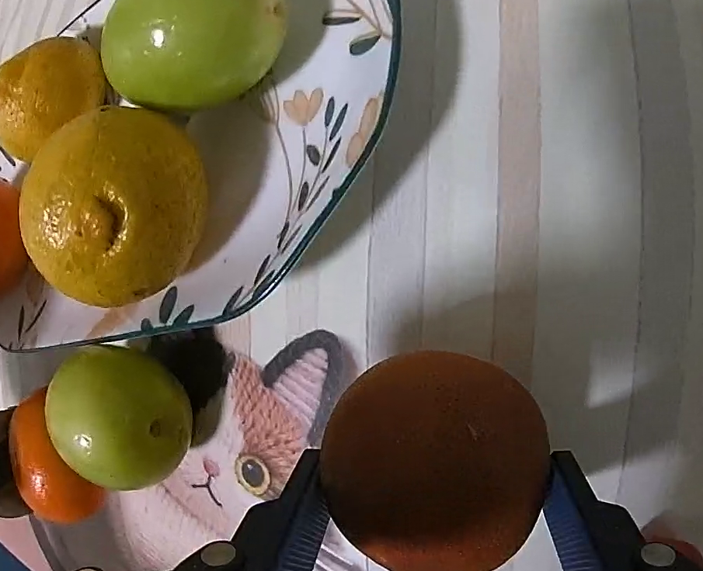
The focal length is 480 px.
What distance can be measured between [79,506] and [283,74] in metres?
0.188

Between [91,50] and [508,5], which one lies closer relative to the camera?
[508,5]

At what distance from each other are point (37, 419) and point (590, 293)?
8.33 inches

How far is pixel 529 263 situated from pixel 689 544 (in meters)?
0.096

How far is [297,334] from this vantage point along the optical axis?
15.5 centimetres

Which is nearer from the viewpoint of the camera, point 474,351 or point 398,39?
point 398,39

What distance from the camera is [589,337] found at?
117 mm

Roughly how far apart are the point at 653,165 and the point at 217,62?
123mm

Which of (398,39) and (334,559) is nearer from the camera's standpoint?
(398,39)

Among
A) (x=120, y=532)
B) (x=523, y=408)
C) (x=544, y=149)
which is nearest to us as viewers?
(x=523, y=408)

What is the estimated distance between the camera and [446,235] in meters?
0.134

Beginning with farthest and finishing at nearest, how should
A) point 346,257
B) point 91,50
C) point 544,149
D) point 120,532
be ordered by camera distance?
1. point 120,532
2. point 91,50
3. point 346,257
4. point 544,149

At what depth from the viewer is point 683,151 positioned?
4.14 inches

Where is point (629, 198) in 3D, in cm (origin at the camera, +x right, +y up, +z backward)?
(7.3, 2.5, -11.2)

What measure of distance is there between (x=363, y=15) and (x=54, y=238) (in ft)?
0.349

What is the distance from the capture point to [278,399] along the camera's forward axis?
0.522ft

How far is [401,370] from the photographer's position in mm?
101

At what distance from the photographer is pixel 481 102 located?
13.0 cm

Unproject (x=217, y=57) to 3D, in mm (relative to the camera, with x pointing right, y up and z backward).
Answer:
(-39, 64, -120)

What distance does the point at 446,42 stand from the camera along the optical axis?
13.5cm

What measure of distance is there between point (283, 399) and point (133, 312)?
2.46 inches

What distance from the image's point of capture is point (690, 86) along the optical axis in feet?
0.339

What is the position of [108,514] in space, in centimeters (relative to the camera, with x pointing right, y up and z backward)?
(-13.5, -11.4, -21.1)
